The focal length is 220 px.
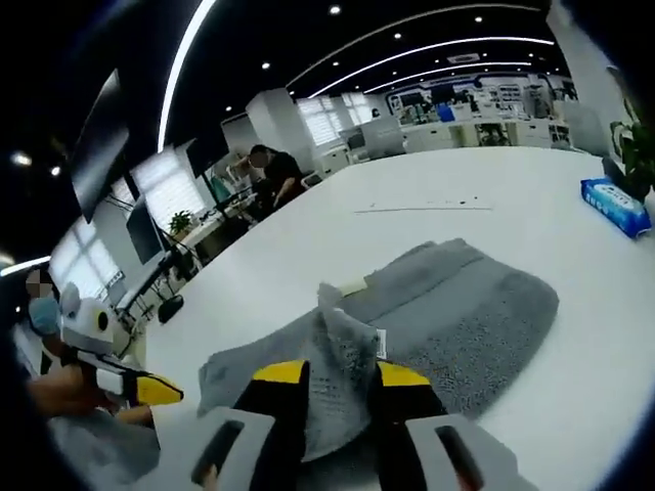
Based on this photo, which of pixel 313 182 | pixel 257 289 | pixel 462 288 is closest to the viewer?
pixel 462 288

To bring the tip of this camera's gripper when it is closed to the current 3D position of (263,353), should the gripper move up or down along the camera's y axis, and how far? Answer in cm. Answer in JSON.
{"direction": "down", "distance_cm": 4.5}

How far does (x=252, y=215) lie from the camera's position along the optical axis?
2.05 meters

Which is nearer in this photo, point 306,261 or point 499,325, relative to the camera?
point 499,325

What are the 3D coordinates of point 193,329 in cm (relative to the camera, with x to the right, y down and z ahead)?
(-27.0, 12.8, 33.0)

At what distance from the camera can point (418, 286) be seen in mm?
222

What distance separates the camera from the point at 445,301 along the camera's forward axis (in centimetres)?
19.2

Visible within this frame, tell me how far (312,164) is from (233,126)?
306.8cm

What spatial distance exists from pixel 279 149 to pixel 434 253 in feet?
13.62

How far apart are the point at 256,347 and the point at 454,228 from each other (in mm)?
313

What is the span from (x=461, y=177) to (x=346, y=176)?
1.845 feet

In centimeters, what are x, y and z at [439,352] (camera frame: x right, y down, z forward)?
(8.4, 7.4, 15.2)

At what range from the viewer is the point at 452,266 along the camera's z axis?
0.22 meters

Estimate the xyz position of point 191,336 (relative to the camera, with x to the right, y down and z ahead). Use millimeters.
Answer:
(-265, 135, 314)

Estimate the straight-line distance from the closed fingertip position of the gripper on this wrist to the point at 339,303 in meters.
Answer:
0.12

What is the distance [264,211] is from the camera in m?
2.09

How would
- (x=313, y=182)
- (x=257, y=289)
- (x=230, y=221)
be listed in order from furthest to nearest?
1. (x=313, y=182)
2. (x=230, y=221)
3. (x=257, y=289)

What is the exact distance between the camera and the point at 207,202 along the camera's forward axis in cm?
374.9

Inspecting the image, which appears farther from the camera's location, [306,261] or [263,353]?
[306,261]

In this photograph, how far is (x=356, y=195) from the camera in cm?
59.1

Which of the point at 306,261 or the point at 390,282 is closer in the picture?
the point at 390,282

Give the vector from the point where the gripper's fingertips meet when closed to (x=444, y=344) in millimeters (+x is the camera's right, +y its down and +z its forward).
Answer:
(79, 13, 28)

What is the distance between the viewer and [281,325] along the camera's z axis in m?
0.26

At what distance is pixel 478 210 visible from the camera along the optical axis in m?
0.30

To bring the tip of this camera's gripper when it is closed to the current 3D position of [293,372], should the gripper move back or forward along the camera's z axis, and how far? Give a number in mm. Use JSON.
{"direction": "back", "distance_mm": 40}

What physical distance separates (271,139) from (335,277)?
4.20m

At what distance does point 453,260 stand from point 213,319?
0.39 meters
